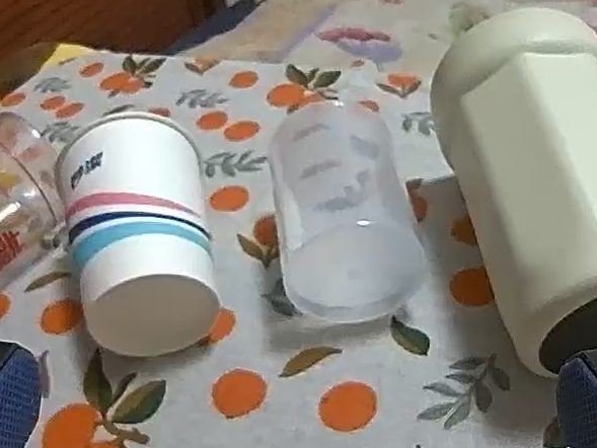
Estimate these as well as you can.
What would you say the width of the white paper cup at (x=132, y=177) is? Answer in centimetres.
5.5
